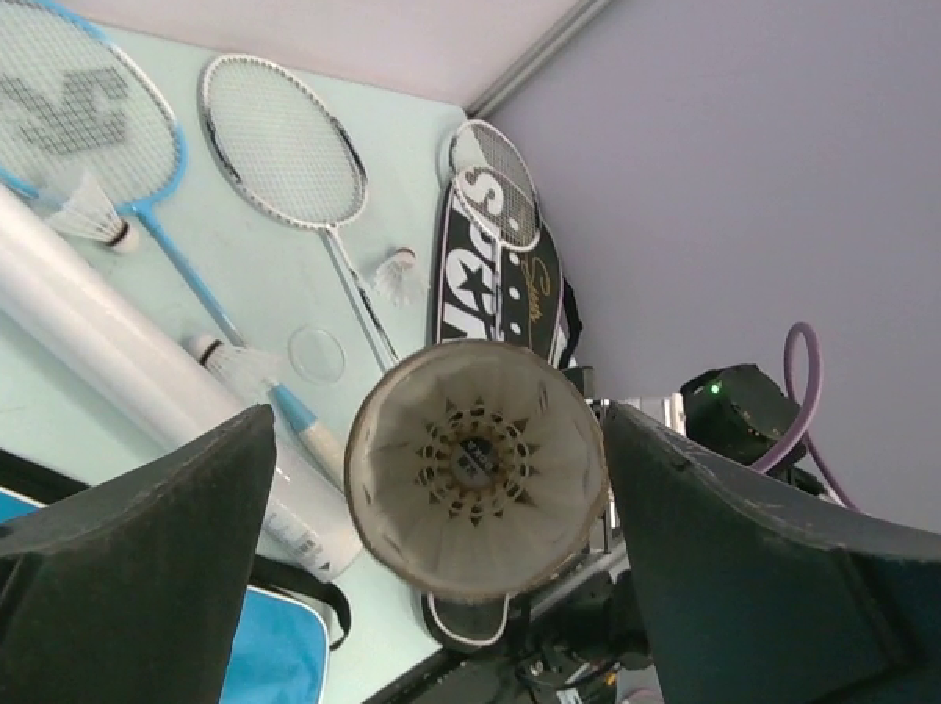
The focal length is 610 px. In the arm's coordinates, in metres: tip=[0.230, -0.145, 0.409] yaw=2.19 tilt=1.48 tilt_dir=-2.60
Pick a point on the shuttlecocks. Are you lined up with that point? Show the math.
Shuttlecocks: at (476, 454)
Spot straight below the gripper: (409, 434)
Gap right in the image ≈ 0.018 m
Gap up in the image ≈ -0.003 m
Image right, in the arm's axes = (cos(yaw), sin(yaw)) = (cos(2.19), sin(2.19)) = (-0.580, 0.814)
Image up, in the arm's axes = (-sin(yaw), cos(yaw)) = (-0.814, -0.580)
Move = gap right * image right + gap up * image up = 0.018 * (-0.580, 0.814) + (-0.003) * (-0.814, -0.580) = (-0.008, 0.016) m
New position = tip + move = (0.230, -0.145) + (-0.008, 0.016) = (0.222, -0.129) m
Distance to move = sqrt((-0.008)^2 + 0.016^2) = 0.018 m
Lined up (within 0.02 m)? 0.018 < 0.02, so yes
